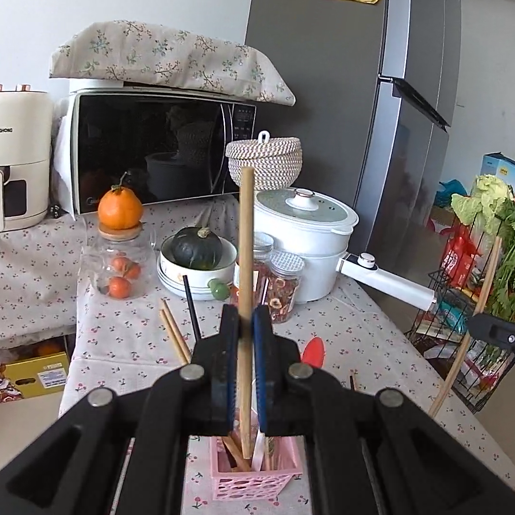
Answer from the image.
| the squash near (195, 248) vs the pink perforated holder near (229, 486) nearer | pink perforated holder |
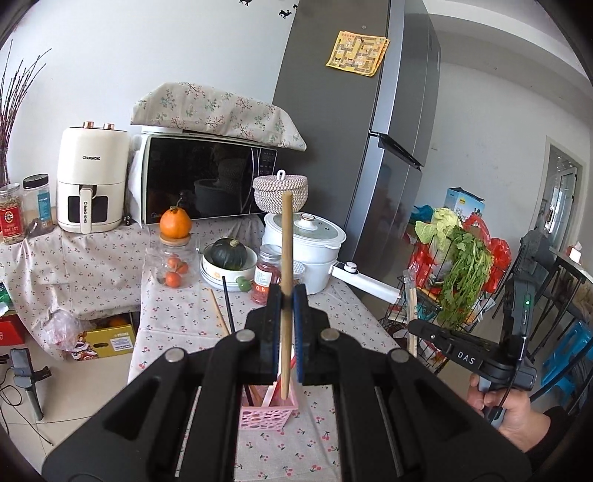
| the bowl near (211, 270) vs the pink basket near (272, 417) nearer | pink basket |
